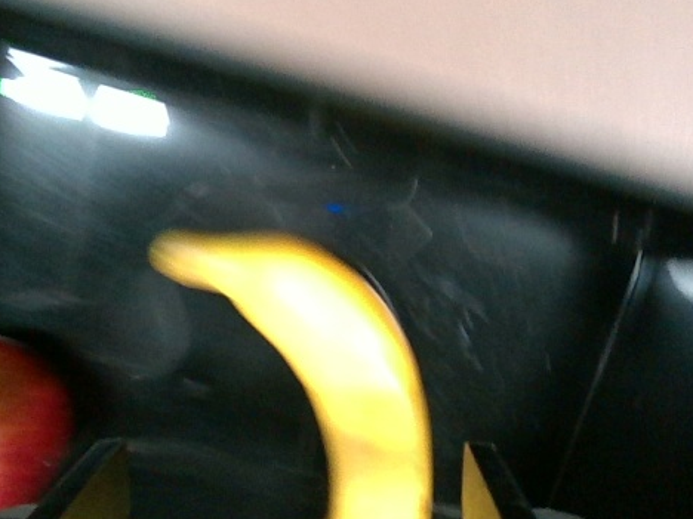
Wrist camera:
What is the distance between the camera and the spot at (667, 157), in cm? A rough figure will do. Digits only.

22

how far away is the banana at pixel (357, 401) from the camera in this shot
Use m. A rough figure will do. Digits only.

0.20

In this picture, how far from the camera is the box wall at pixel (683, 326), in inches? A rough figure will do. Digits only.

9

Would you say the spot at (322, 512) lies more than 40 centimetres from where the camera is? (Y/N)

N

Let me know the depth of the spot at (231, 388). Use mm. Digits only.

235

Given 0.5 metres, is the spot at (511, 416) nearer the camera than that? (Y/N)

Y

